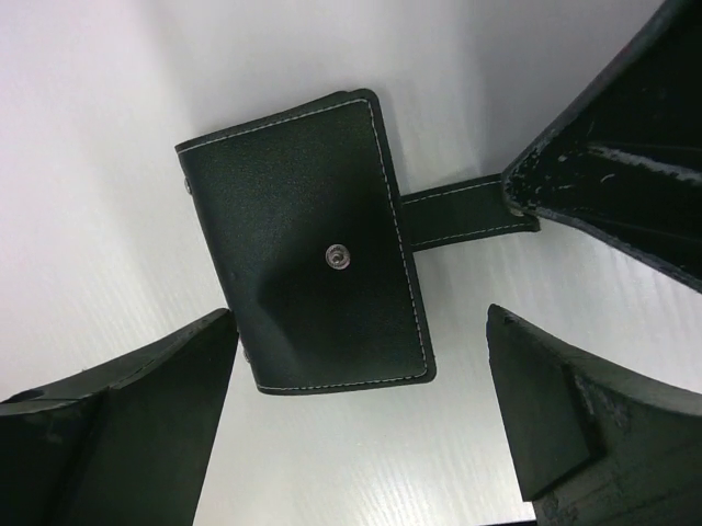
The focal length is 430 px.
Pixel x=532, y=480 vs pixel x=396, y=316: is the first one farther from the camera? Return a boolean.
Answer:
False
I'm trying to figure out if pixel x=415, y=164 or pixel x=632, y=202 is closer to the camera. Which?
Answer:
Pixel x=632, y=202 is closer.
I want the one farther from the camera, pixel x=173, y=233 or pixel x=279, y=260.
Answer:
Pixel x=173, y=233.
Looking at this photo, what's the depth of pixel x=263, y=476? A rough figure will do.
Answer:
Approximately 210 mm.
